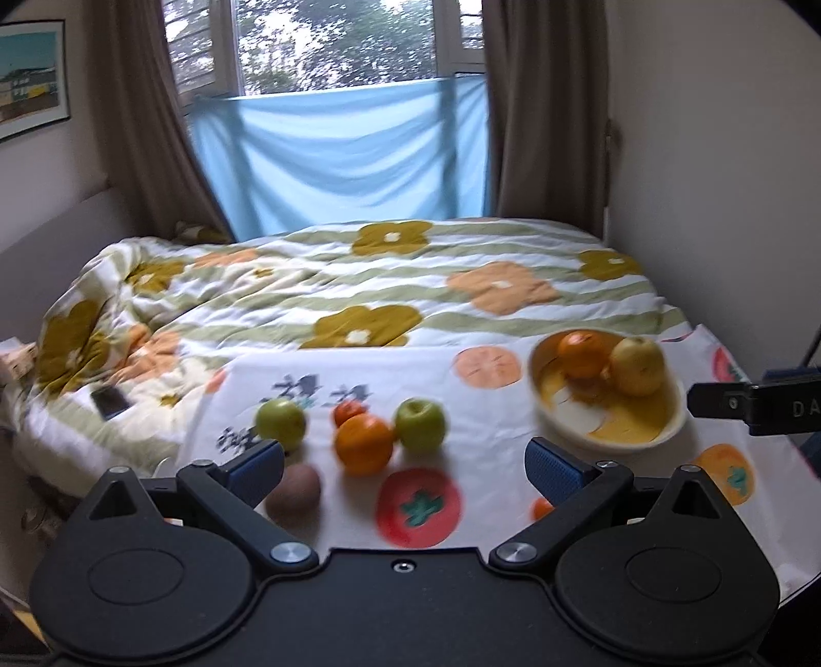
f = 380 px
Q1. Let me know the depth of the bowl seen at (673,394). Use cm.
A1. 36.1 cm

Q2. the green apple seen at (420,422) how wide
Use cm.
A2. 4.8 cm

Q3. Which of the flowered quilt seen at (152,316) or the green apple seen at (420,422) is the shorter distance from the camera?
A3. the green apple

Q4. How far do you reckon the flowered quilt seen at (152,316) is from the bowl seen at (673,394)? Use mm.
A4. 1229 mm

